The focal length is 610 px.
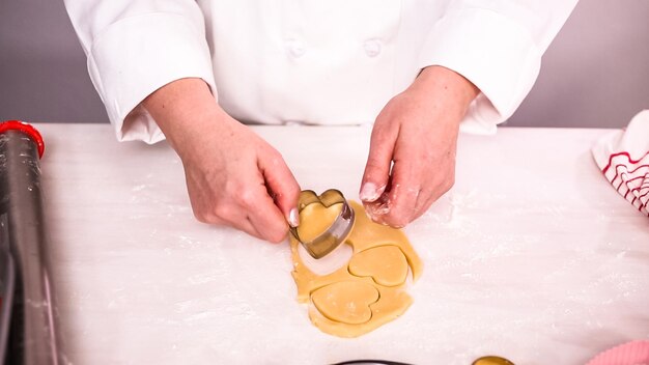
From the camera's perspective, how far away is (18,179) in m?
0.77

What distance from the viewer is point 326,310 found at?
68cm

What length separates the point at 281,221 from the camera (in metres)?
0.72

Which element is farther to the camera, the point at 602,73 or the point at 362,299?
the point at 602,73

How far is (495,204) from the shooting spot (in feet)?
2.78

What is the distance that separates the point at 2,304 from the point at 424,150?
0.49 meters

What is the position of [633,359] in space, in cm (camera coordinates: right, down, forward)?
(30, 17, 60)

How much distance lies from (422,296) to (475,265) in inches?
3.4

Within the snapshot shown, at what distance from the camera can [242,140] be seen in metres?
0.73

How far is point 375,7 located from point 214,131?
320 millimetres

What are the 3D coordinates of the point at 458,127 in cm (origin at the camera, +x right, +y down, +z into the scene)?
(18, -7, 81)

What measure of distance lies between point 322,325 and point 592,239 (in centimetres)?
39

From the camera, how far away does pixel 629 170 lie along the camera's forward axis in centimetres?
89

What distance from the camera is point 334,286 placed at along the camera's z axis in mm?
716

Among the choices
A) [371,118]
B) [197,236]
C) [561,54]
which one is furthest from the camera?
[561,54]

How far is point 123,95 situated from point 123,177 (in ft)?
0.43

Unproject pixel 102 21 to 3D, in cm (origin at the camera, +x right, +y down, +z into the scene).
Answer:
(-30, -21, 81)

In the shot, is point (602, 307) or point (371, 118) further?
point (371, 118)

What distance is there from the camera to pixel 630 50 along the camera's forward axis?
146cm

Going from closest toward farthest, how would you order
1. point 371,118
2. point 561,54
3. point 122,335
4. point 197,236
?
point 122,335 → point 197,236 → point 371,118 → point 561,54

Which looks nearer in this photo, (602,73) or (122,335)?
(122,335)

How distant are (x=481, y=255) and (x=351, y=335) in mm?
209

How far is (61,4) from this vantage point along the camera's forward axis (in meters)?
1.34
